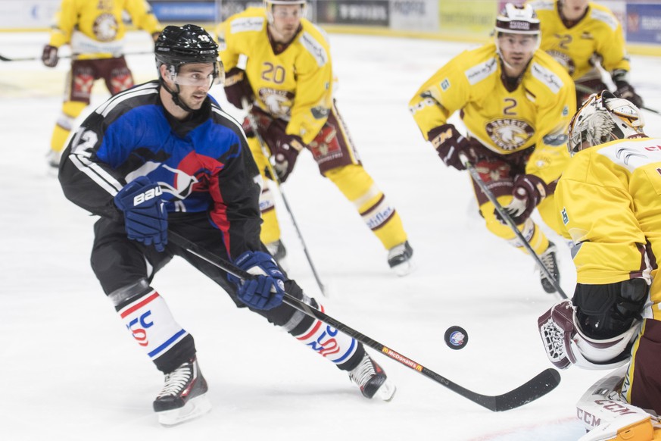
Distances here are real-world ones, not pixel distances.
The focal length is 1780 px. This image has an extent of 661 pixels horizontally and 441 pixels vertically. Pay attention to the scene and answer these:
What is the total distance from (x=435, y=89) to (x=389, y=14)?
68.0 feet

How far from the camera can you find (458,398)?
5.30 m

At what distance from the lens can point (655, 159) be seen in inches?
141

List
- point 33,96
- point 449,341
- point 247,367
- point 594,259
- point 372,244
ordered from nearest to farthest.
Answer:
1. point 594,259
2. point 449,341
3. point 247,367
4. point 372,244
5. point 33,96

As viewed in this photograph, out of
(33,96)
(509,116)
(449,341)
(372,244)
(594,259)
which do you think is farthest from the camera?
(33,96)

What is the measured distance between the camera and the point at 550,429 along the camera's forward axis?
4.83 m

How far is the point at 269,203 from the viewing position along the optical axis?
313 inches

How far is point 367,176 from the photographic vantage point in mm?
8094

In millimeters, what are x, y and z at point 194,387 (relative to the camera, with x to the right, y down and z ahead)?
(-390, 478, 5102)

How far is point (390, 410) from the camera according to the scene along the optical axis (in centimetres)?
519

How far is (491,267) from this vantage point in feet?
27.0

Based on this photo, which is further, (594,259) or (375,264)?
(375,264)

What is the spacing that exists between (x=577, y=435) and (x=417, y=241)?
4304 mm

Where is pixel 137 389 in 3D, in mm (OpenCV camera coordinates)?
(-597, 523, 5512)

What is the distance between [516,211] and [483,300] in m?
0.55

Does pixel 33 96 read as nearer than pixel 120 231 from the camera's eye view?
No

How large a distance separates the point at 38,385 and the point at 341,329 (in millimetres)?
1126

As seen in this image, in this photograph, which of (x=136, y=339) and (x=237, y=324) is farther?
(x=237, y=324)

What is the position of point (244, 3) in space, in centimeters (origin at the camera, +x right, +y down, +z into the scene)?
(-144, -363, 2980)

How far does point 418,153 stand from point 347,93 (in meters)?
4.93

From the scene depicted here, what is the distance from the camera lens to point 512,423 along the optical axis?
492cm

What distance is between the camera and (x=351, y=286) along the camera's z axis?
25.4ft

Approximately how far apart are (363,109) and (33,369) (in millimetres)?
10390
